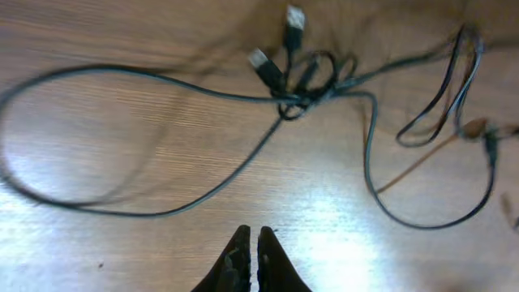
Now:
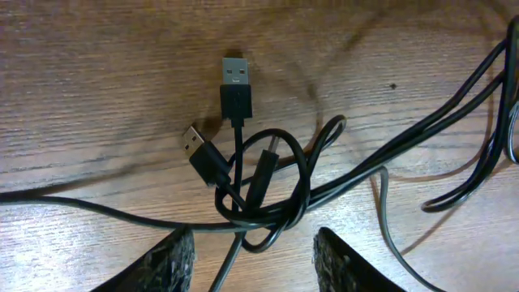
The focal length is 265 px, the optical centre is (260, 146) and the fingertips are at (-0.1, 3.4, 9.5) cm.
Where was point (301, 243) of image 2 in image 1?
[307, 162]
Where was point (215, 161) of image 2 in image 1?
[274, 71]
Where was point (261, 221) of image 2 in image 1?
[302, 95]
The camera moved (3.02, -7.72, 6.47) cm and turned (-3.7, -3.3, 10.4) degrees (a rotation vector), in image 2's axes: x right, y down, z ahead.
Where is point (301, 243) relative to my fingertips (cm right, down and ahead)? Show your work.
Match in image 1: (307, 162)
Lens distortion: small
Corrected for the turn = (307, 162) rotated by (3.7, 3.3, -10.4) degrees = (323, 135)
Shift in y = 135 − 243 = -108 px
Pixels from centre = 135 − 146 = -11 px
Depth = (focal length × move down − pixels from centre × move ahead) ÷ shift = (265 × (-7.72) − (-11) × 6.47) ÷ (-108) = (-2045.8 − (-71.17)) ÷ (-108) = -1974.63 ÷ (-108) = 18.3 cm
Right of the camera = (x − centre x) × depth ÷ focal length = (301 − 260) × 18.3 ÷ 265 = 2.8 cm
Down from the camera = (y − centre y) × depth ÷ focal length = (243 − 146) × 18.3 ÷ 265 = 6.7 cm
Offset = (right, down, depth) − fingertips = (2.8, 6.7, 18.3) − (-0.1, 3.4, 9.5) = (2.9, 3.3, 8.8) cm
Between the fingers? no
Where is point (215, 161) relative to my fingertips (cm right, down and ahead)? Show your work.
Match in image 1: (274, 71)
Lens distortion: small
Corrected for the turn = (274, 71) rotated by (3.7, 3.3, -10.4) degrees = (274, 49)
Shift in y = 49 − 161 = -112 px
Pixels from centre = 49 − 146 = -97 px
Depth = (focal length × move down − pixels from centre × move ahead) ÷ shift = (265 × (-7.72) − (-97) × 6.47) ÷ (-112) = (-2045.8 − (-627.59)) ÷ (-112) = -1418.21 ÷ (-112) = 12.7 cm
Right of the camera = (x − centre x) × depth ÷ focal length = (215 − 260) × 12.7 ÷ 265 = -2.2 cm
Down from the camera = (y − centre y) × depth ÷ focal length = (161 − 146) × 12.7 ÷ 265 = 0.7 cm
Offset = (right, down, depth) − fingertips = (-2.2, 0.7, 12.7) − (-0.1, 3.4, 9.5) = (-2.1, -2.7, 3.2) cm
Between the fingers? no
